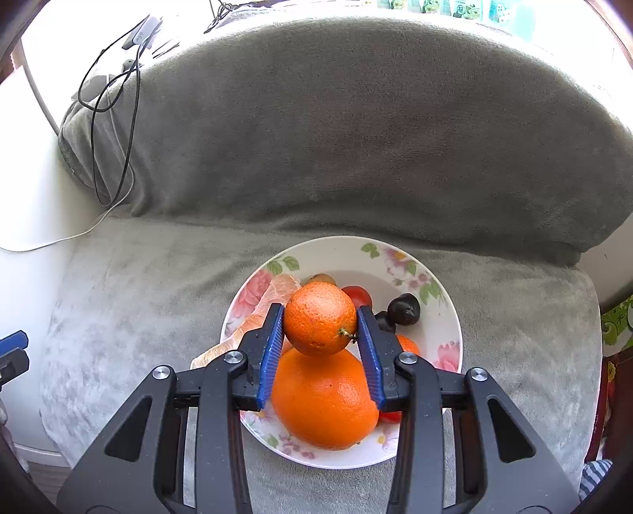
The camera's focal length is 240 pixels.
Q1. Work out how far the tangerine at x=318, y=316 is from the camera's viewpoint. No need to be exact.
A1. 0.10 metres

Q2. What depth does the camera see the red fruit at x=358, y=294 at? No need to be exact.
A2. 0.17 metres

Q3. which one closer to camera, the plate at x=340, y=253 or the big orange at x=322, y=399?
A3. the big orange

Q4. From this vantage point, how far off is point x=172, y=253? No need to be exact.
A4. 0.25 metres

